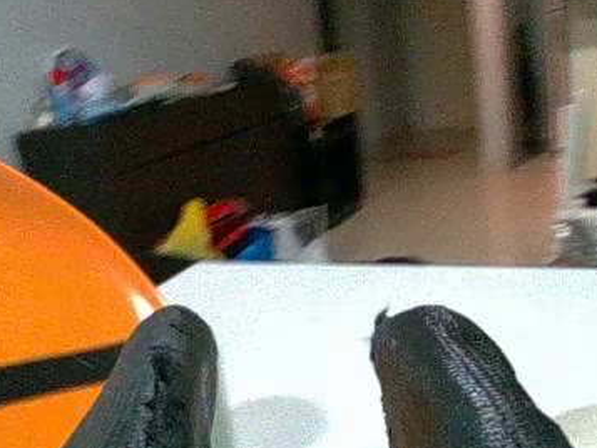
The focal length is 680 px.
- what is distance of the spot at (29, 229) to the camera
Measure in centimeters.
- 28 cm.
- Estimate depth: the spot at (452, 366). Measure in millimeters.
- 79 mm.
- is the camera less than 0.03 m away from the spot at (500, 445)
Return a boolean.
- False
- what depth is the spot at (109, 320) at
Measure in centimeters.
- 26 cm.
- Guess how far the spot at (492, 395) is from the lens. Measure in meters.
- 0.07 m.
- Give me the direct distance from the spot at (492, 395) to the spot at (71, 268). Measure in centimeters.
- 23 cm.
